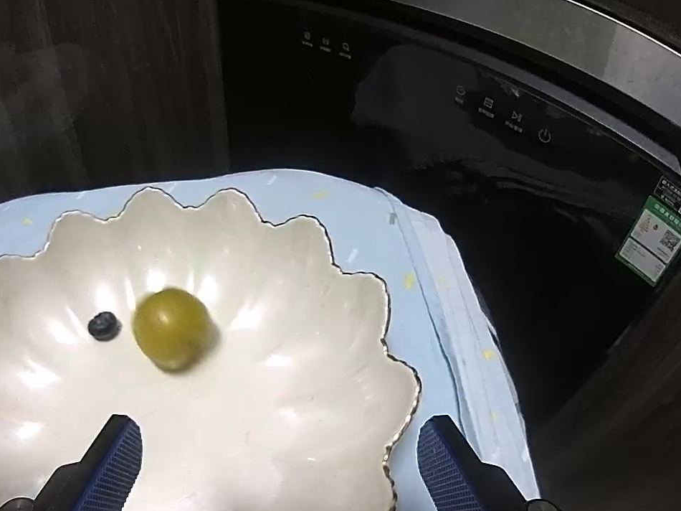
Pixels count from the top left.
grip width for the green fruit - 4.9 centimetres.
distance the green fruit at pixel [171, 319] to the scalloped white bowl at pixel [267, 446] - 9.2 centimetres.
